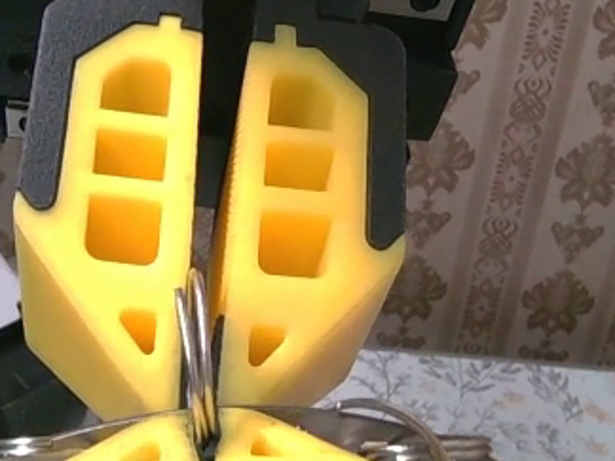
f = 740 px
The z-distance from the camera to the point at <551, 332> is 78.3 cm.
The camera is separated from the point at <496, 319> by 77.3 cm.
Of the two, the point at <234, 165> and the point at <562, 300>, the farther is the point at <562, 300>.
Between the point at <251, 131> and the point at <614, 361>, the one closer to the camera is the point at <251, 131>.
